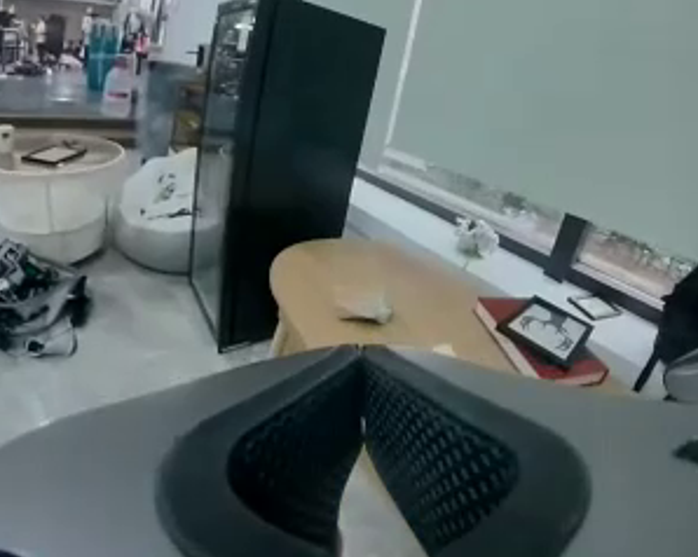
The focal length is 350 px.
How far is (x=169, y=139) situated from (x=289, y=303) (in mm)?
2347

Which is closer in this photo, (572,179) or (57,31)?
(572,179)

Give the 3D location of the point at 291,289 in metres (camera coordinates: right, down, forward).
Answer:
(-0.115, 0.023, 0.721)

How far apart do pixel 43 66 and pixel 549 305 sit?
22.543 feet

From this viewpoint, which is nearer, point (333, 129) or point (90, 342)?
point (333, 129)

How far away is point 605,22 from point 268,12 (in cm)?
97.0

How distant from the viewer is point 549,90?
2.988 ft

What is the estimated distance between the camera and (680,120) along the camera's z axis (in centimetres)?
67.0

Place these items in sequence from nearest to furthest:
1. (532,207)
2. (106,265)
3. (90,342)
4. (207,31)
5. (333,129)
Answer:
(333,129), (90,342), (532,207), (106,265), (207,31)

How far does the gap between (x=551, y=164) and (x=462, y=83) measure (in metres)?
0.453

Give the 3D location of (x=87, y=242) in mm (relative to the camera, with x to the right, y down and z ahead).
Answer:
(-1031, -91, 1239)

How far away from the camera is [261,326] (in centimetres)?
116.4

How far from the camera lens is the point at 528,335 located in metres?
0.640

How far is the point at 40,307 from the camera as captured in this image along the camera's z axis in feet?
3.105

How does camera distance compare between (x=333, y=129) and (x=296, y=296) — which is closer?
(x=296, y=296)

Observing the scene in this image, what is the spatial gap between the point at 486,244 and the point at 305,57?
83.5 cm

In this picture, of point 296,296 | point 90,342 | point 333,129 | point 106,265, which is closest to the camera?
point 296,296

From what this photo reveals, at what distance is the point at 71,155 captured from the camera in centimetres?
105.5

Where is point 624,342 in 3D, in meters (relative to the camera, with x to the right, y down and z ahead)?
(0.735, 0.215, 0.845)

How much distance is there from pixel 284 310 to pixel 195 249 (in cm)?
70.7

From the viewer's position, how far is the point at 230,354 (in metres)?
1.136

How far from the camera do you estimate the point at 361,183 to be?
1696 mm

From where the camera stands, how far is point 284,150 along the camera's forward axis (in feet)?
2.824
